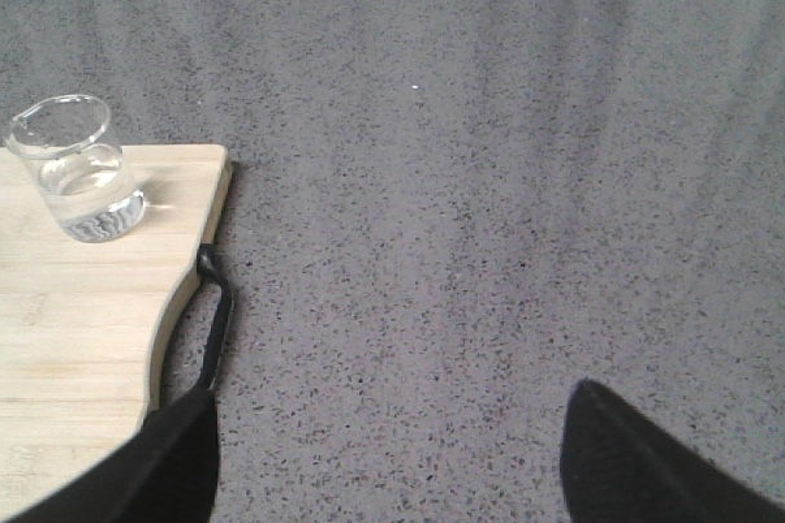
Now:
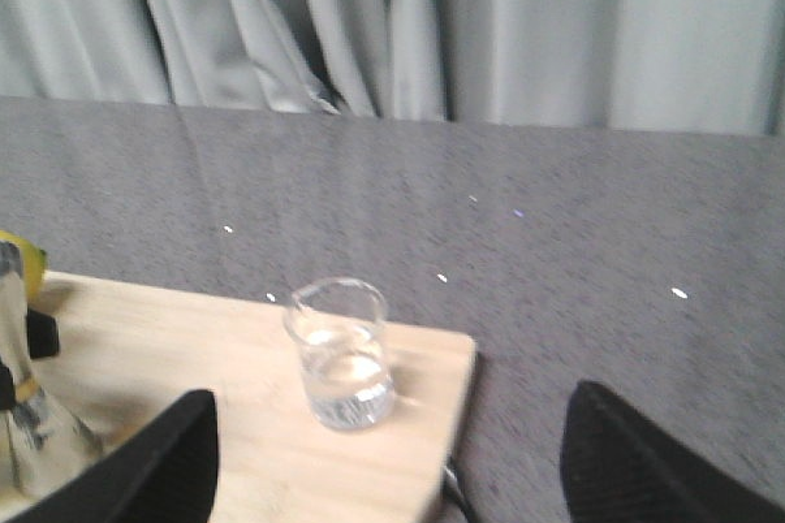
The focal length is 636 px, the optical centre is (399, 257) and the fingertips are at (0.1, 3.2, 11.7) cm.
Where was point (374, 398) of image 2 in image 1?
[123, 208]
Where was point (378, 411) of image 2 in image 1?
[130, 220]
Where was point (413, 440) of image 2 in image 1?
[166, 236]
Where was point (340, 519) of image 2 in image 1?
[99, 308]
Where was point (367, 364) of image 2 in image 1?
[110, 176]
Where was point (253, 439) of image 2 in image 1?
[6, 264]
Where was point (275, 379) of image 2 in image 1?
[23, 211]
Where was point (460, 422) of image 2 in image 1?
[212, 216]
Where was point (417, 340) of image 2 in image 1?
[169, 156]
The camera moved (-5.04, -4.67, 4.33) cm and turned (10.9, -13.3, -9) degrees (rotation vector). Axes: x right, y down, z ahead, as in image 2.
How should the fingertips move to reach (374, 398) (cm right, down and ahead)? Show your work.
In image 1: (123, 208)
Lens distortion: small
With the camera's turn undone = (123, 208) rotated by (-10.9, 13.3, 9) degrees = (286, 300)
Disparity in y = 300 - 398 = -98 px
Pixels from centre = 300 - 257 = 43 px
Depth = (focal length × move down - pixels from centre × move ahead) / disparity = (636 × (-4.67) - 43 × 4.33) / (-98) = (-2970.12 - 186.19) / (-98) = -3156.31 / (-98) = 32.2 cm
Right of the camera = (x - centre x) × depth / focal length = (374 - 399) × 32.2 / 636 = -1.3 cm
Down from the camera = (y - centre y) × depth / focal length = (398 - 257) × 32.2 / 636 = 7.1 cm
Offset = (right, down, depth) - fingertips = (-1.3, 7.1, 32.2) - (0.1, 3.2, 11.7) = (-1.4, 3.9, 20.5) cm
Between the fingers? no
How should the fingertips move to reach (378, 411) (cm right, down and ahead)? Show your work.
In image 1: (130, 220)
Lens distortion: small
With the camera's turn undone = (130, 220) rotated by (-10.9, 13.3, 9) degrees = (290, 312)
Disparity in y = 312 - 411 = -99 px
Pixels from centre = 312 - 257 = 55 px
Depth = (focal length × move down - pixels from centre × move ahead) / disparity = (636 × (-4.67) - 55 × 4.33) / (-99) = (-2970.12 - 238.15) / (-99) = -3208.27 / (-99) = 32.4 cm
Right of the camera = (x - centre x) × depth / focal length = (378 - 399) × 32.4 / 636 = -1.1 cm
Down from the camera = (y - centre y) × depth / focal length = (411 - 257) × 32.4 / 636 = 7.8 cm
Offset = (right, down, depth) - fingertips = (-1.1, 7.8, 32.4) - (0.1, 3.2, 11.7) = (-1.2, 4.6, 20.7) cm
Between the fingers? no
